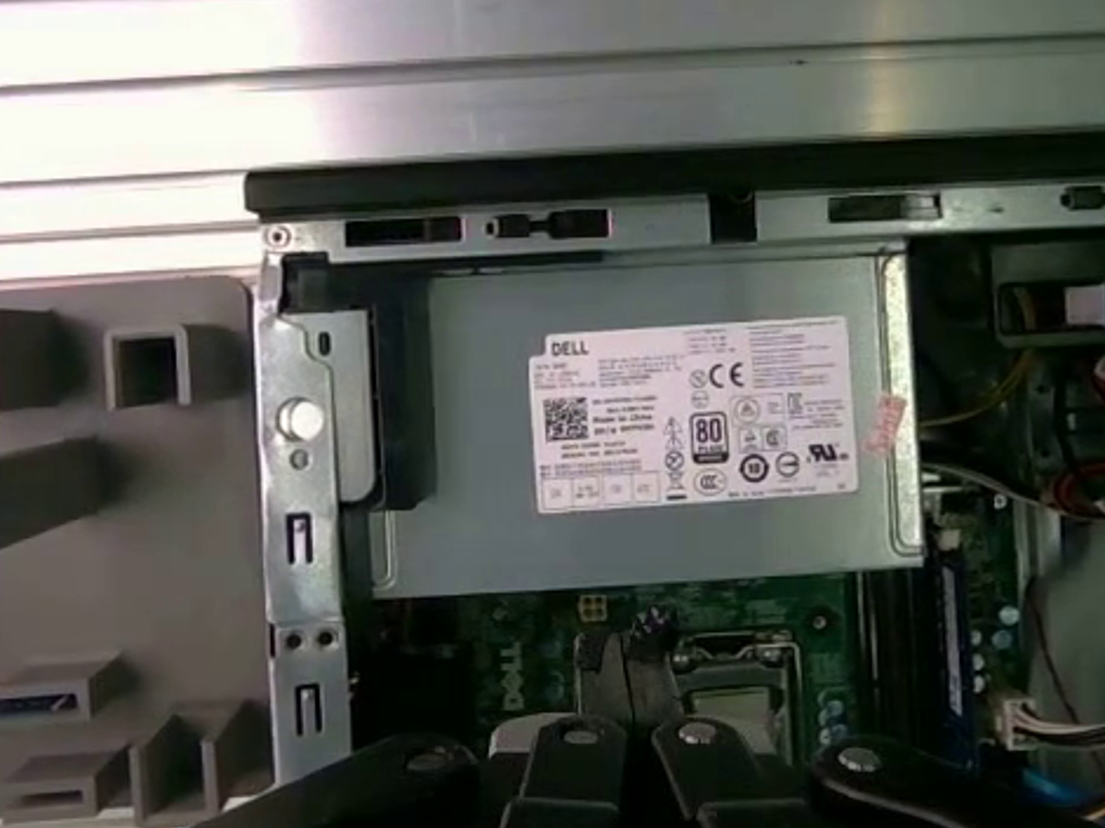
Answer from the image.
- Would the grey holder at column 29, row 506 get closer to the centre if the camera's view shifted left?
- Yes.
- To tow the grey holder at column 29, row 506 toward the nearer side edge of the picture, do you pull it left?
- Yes.
